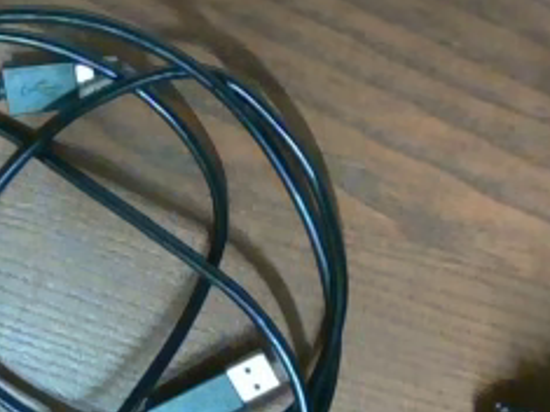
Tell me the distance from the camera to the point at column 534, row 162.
25.0 centimeters

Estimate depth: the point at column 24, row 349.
22.1 centimeters

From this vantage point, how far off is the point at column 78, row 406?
22.5 centimeters

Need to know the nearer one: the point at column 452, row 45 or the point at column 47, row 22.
the point at column 47, row 22

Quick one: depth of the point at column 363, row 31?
23.8 centimeters

